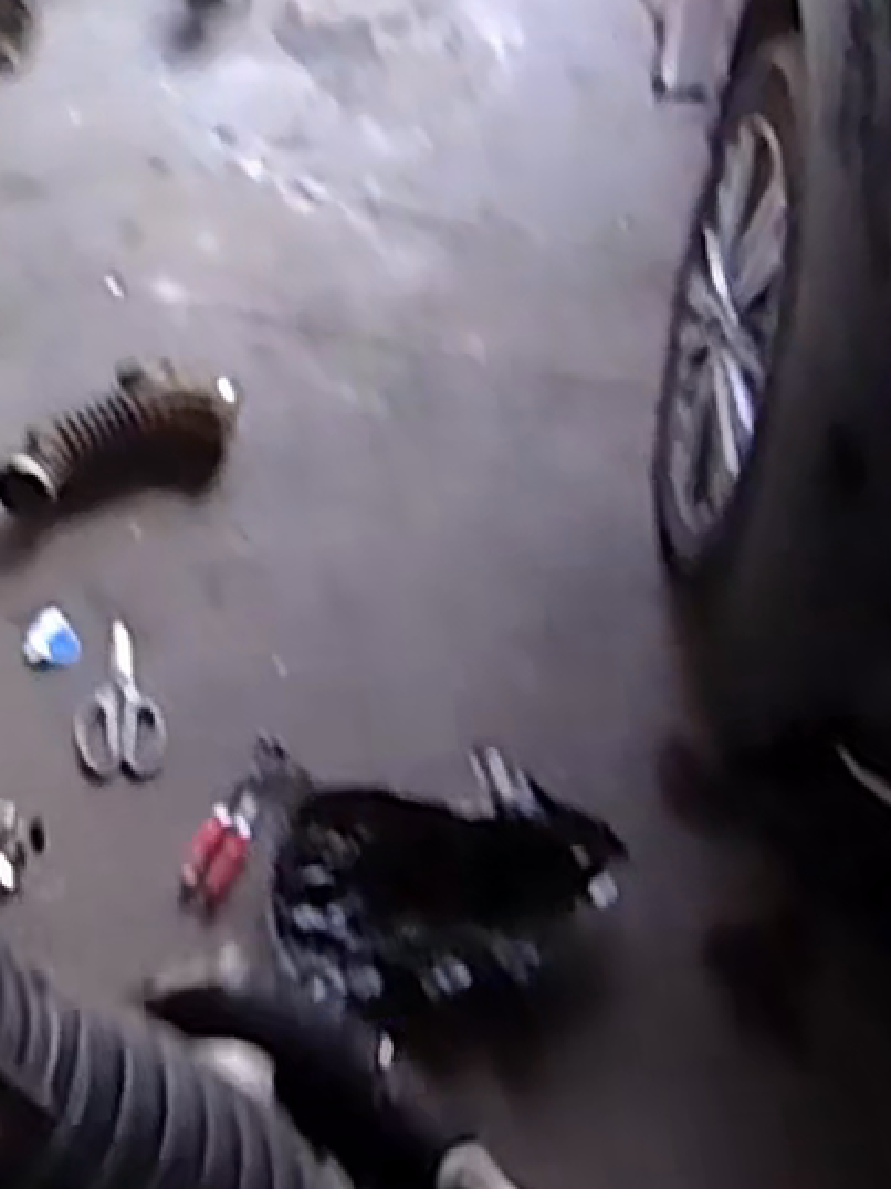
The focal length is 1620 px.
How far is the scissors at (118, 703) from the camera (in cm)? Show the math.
Opposite edges: (118, 618), (118, 775)
True span across the line of sight ~ 18.0 cm
Apparent span = 775 - 618 = 157 px
Distance = focal length * true span / apparent span = 1620 * 18.0 / 157 = 185.7 cm
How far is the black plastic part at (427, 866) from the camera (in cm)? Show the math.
Opposite edges: (269, 893), (618, 893)
True span across the line of sight ~ 36.8 cm
Apparent span = 618 - 269 = 349 px
Distance = focal length * true span / apparent span = 1620 * 36.8 / 349 = 170.8 cm
